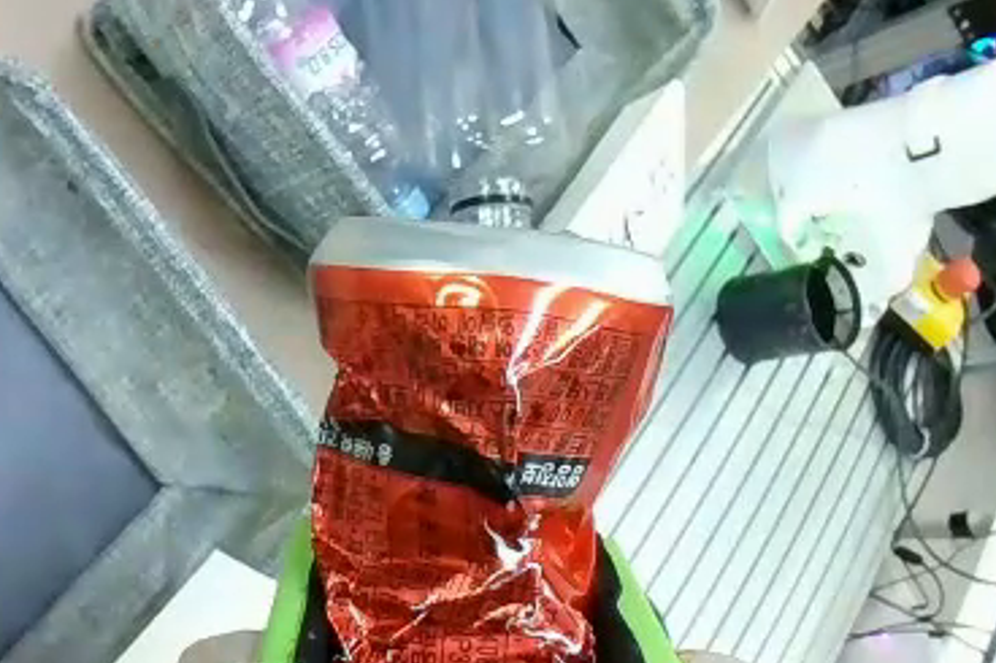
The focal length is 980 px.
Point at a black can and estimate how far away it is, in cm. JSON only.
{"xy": [799, 309], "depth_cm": 76.4}
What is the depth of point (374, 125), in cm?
47.7
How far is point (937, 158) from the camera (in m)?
0.737
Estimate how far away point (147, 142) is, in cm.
44.4
